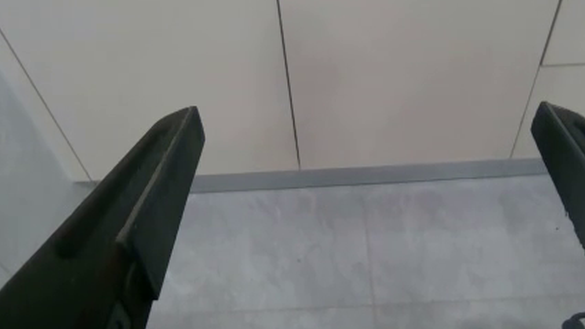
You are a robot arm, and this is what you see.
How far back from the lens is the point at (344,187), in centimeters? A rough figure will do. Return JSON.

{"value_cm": 99}

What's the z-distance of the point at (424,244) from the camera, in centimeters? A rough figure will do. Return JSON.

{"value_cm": 88}

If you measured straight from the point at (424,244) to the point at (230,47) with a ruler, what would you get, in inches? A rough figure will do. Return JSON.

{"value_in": 21}

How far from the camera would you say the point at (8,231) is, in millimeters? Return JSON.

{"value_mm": 743}

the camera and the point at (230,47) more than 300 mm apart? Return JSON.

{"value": true}

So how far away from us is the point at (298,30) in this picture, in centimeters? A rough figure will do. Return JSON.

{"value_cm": 67}

